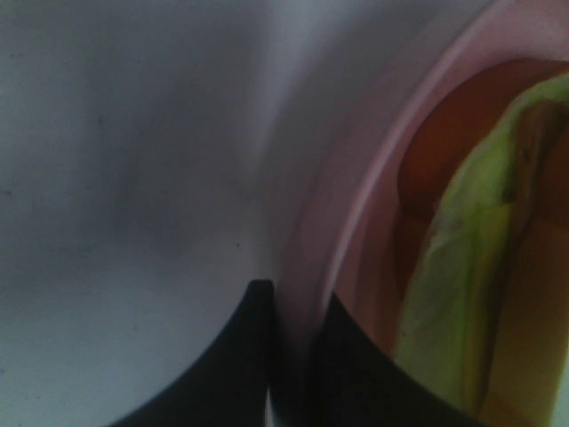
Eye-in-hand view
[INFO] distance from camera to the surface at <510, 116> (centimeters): 12.5
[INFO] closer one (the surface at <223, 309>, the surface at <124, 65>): surface at <124, 65>
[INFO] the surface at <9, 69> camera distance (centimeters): 11.6
